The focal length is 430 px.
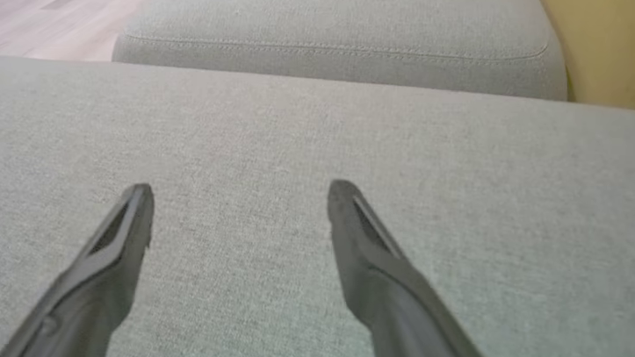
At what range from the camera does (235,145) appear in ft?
0.868

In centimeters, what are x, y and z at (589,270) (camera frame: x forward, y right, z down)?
(20.4, 11.2, 3.8)

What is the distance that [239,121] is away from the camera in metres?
0.289

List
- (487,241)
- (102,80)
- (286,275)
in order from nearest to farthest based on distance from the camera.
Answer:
(286,275), (487,241), (102,80)

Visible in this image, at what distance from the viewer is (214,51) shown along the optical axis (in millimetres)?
510

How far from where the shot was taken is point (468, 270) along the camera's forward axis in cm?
19.9

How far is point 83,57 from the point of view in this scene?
123.6 centimetres

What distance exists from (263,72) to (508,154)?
31.5cm

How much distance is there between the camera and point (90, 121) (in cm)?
28.7

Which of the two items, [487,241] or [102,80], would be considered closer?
[487,241]

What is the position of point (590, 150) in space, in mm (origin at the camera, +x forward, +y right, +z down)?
(279, 156, -17)

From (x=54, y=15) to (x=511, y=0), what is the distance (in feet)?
5.364

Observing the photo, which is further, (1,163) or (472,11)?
(472,11)

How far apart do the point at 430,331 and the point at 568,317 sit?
0.139 m

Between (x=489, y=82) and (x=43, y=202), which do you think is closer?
(x=43, y=202)

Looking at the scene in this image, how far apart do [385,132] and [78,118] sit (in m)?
0.216

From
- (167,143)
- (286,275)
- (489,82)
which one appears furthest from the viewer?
(489,82)

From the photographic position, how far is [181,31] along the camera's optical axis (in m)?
0.520

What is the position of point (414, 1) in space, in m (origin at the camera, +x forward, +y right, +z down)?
(0.527, 0.112, -0.208)

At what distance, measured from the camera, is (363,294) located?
0.088m

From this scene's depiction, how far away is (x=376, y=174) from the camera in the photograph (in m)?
0.246

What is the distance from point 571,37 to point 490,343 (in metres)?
0.500

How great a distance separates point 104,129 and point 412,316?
0.264 metres
